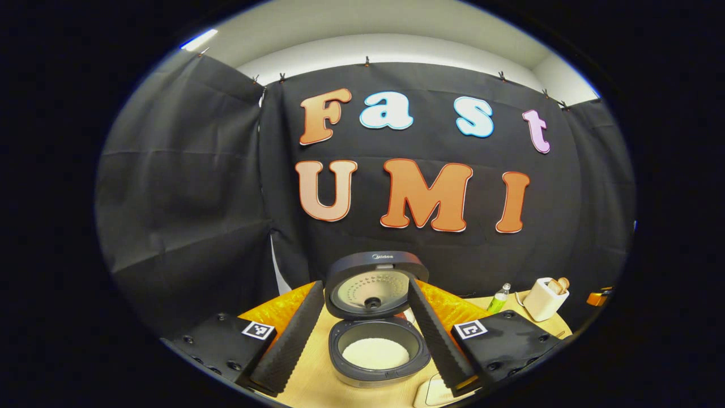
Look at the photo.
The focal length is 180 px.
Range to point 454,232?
Approximately 70.1 centimetres.
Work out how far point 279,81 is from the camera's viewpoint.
Approximately 80.7 centimetres.
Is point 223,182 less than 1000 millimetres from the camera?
Yes.
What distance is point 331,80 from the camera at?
Approximately 74.3 centimetres.
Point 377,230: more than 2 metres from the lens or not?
No.
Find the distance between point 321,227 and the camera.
Approximately 89.2 centimetres.
